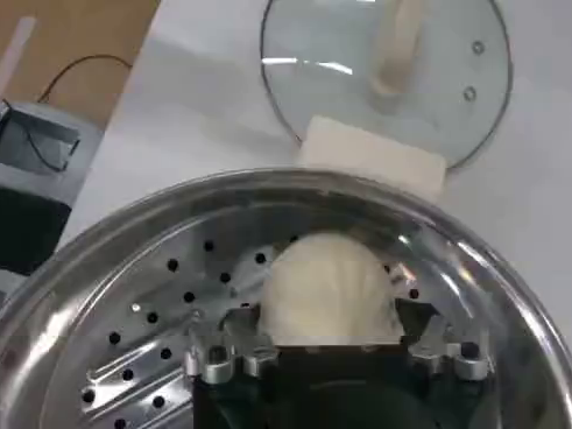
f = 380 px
**Find which of the baozi seen at column 327, row 292 and the point at column 232, row 100 lies farther from the camera.
1. the point at column 232, row 100
2. the baozi seen at column 327, row 292**
1. the point at column 232, row 100

**How far back from the lens is the point at column 37, row 213?
1. 191.7 cm
2. 83.1 cm
3. 126.2 cm**
2. 83.1 cm

**From the camera, how far is the point at column 454, row 115?
1. 21.0 cm
2. 40.0 cm**
2. 40.0 cm

